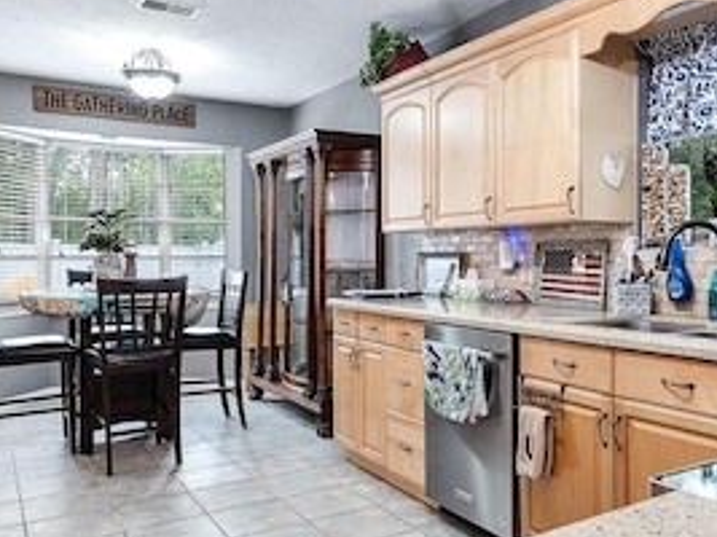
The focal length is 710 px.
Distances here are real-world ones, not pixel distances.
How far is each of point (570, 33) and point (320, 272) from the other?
237 cm

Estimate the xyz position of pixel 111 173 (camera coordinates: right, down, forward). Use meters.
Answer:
(-2.03, -0.82, 6.17)

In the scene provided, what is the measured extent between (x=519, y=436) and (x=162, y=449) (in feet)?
8.13

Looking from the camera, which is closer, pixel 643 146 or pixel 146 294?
pixel 643 146

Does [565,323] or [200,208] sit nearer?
[565,323]

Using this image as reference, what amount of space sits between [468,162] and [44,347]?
266cm

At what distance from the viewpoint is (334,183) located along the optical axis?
186 inches

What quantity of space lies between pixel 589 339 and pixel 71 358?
317 cm

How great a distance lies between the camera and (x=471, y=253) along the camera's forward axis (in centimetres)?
405

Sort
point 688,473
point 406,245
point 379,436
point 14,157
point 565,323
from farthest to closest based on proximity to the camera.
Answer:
point 14,157, point 406,245, point 379,436, point 565,323, point 688,473

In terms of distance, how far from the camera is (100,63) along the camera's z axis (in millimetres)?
5135

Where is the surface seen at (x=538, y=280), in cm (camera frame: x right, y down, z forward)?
(92, 5, 351)

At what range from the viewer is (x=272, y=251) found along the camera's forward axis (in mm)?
5424

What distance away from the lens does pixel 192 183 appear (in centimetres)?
643

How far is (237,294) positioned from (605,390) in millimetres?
3240

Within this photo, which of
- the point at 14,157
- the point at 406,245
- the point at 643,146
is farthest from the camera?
the point at 14,157

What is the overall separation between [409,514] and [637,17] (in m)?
2.26

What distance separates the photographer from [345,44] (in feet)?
15.0

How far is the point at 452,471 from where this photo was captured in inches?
117

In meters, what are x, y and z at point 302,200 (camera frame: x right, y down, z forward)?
(-0.35, -0.48, 4.89)

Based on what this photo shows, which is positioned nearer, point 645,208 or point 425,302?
point 645,208

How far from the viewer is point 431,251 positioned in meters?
4.34

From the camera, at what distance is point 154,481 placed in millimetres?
3734
